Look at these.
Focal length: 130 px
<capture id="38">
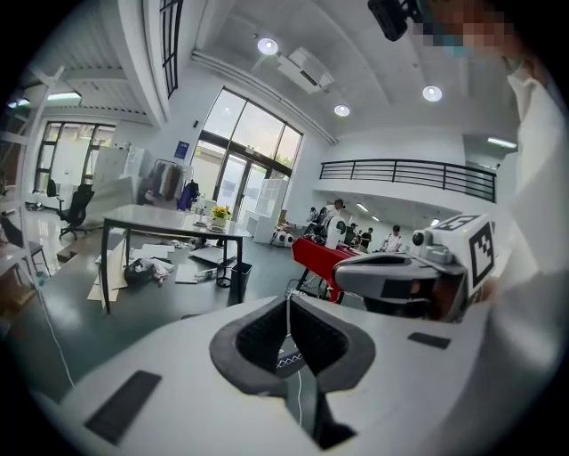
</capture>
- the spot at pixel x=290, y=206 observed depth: 540 cm
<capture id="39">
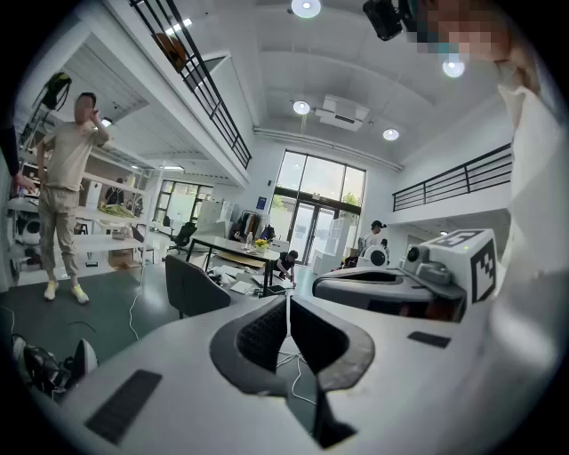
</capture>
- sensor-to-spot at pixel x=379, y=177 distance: 487 cm
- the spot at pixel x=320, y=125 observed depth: 467 cm
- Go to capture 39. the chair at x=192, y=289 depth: 57 cm
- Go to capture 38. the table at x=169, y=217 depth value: 92 cm
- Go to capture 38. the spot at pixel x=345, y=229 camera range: 177 cm
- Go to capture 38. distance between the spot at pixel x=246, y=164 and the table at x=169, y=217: 396 cm
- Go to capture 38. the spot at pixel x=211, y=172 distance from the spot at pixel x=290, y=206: 314 cm
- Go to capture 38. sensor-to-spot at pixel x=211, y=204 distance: 369 cm
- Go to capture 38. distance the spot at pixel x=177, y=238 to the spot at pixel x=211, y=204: 173 cm
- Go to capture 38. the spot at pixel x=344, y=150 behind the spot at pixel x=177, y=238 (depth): 278 cm
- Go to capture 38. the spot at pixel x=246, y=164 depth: 424 cm
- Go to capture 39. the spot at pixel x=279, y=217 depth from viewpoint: 521 cm
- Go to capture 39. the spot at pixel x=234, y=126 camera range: 325 cm
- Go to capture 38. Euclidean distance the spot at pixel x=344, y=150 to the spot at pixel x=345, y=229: 492 cm
